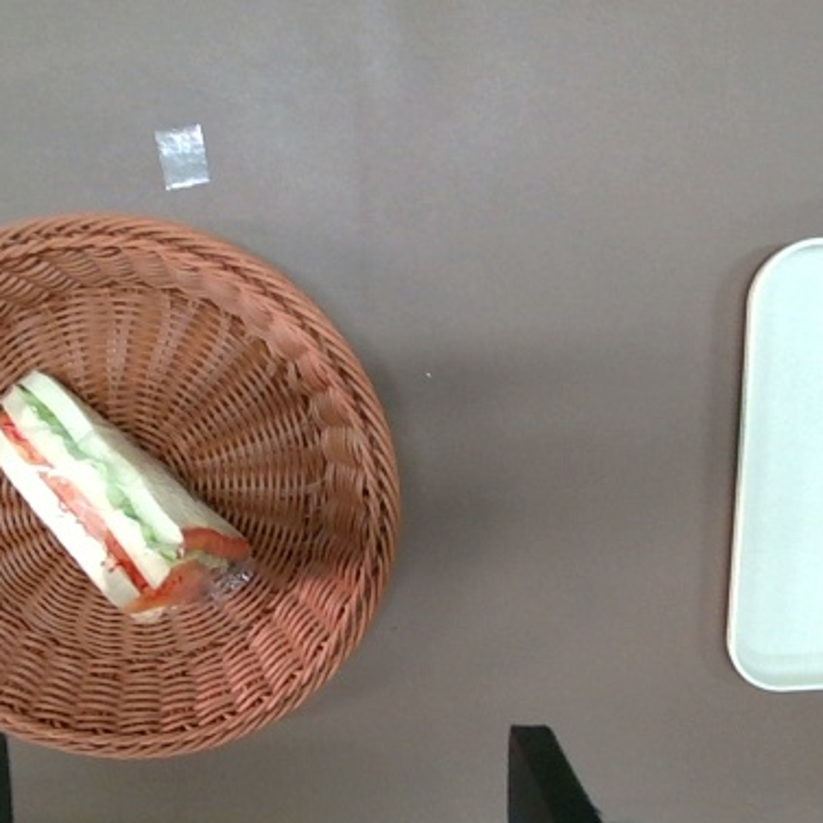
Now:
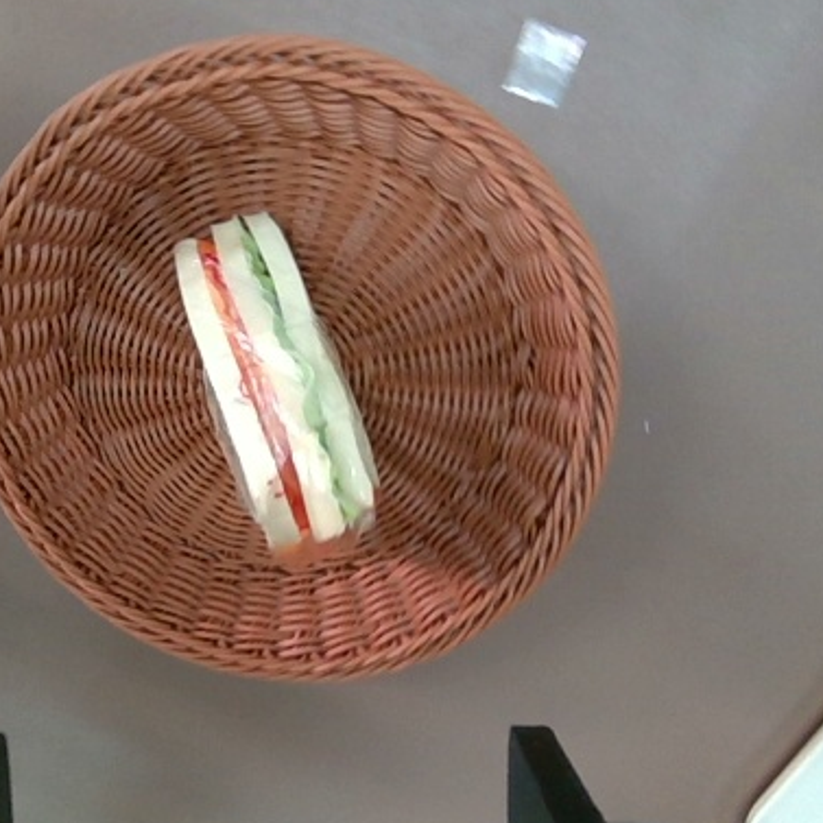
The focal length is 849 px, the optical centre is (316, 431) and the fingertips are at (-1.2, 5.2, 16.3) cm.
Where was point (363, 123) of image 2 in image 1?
[66, 269]
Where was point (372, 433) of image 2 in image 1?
[212, 494]
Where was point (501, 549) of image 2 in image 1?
[356, 529]
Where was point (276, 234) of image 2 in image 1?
[47, 382]
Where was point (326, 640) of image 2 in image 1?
[269, 679]
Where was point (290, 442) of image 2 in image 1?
[106, 525]
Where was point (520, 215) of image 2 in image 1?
[206, 272]
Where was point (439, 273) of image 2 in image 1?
[193, 346]
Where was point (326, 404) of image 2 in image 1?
[122, 485]
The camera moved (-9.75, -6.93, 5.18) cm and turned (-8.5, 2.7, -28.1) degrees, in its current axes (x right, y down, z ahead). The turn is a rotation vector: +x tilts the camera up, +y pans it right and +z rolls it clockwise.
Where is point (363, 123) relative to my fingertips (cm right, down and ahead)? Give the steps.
In image 1: (66, 269)
Lens distortion: small
With the camera's turn undone = (66, 269) rotated by (8.5, -2.7, 28.1) degrees = (154, 18)
Disparity in x = 154 − 363 = -209 px
Pixels from centre = 154 − 316 = -162 px
Depth = (focal length × move right − pixels from centre × move ahead) / disparity = (849 × (-9.75) − (-162) × 5.18) / (-209) = (-8277.75 − (-839.16)) / (-209) = -7438.59 / (-209) = 35.6 cm
Right of the camera = (x − centre x) × depth / focal length = (363 − 316) × 35.6 / 849 = 2.0 cm
Down from the camera = (y − centre y) × depth / focal length = (123 − 431) × 35.6 / 849 = -12.9 cm
Offset = (right, down, depth) − fingertips = (2.0, -12.9, 35.6) − (-1.2, 5.2, 16.3) = (3.2, -18.1, 19.3) cm
Between the fingers? no
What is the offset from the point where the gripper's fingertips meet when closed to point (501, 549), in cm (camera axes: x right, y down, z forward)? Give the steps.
In image 1: (356, 529)
Lens distortion: small
With the camera's turn undone = (356, 529) rotated by (8.5, -2.7, 28.1) degrees = (297, 405)
Disparity in x = 297 − 501 = -204 px
Pixels from centre = 297 − 316 = -19 px
Depth = (focal length × move right − pixels from centre × move ahead) / disparity = (849 × (-9.75) − (-19) × 5.18) / (-204) = (-8277.75 − (-98.42)) / (-204) = -8179.33 / (-204) = 40.1 cm
Right of the camera = (x − centre x) × depth / focal length = (501 − 316) × 40.1 / 849 = 8.7 cm
Down from the camera = (y − centre y) × depth / focal length = (549 − 431) × 40.1 / 849 = 5.6 cm
Offset = (right, down, depth) − fingertips = (8.7, 5.6, 40.1) − (-1.2, 5.2, 16.3) = (9.9, 0.4, 23.8) cm
Between the fingers? no
